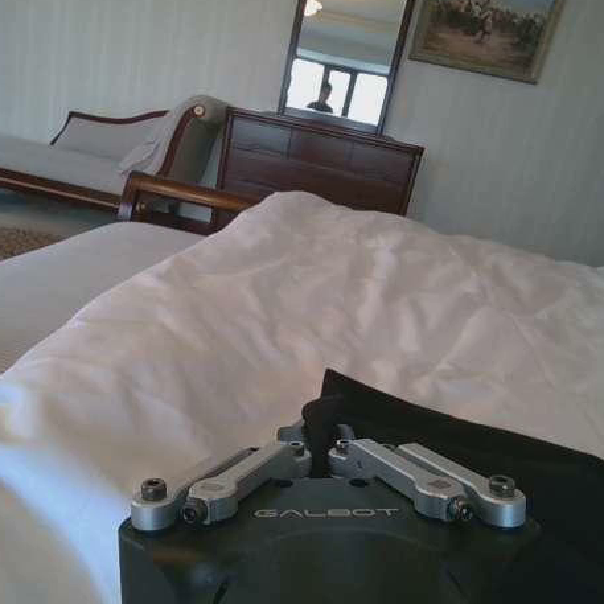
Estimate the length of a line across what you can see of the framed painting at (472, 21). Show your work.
True span ~ 78.9 cm
Opposite edges: (421, 12), (550, 37)
Apparent span = sqrt((550 - 421)**2 + (37 - 12)**2) = 131 px
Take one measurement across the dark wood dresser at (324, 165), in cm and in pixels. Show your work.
True span ~ 114.8 cm
Opposite edges: (222, 149), (413, 180)
Apparent span = sqrt((413 - 222)**2 + (180 - 149)**2) = 193 px
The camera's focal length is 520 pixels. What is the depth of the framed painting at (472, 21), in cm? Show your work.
Depth = focal length * true span / apparent span = 520 * 78.9 / 131 = 313.2 cm
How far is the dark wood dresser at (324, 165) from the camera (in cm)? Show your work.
Depth = focal length * true span / apparent span = 520 * 114.8 / 193 = 309.3 cm
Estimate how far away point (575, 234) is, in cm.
345.0
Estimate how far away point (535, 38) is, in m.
3.138
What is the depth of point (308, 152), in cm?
305.5
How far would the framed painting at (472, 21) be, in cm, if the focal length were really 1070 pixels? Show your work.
Depth = focal length * true span / apparent span = 1070 * 78.9 / 131 = 644.5 cm
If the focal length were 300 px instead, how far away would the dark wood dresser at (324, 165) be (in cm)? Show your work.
Depth = focal length * true span / apparent span = 300 * 114.8 / 193 = 178.4 cm
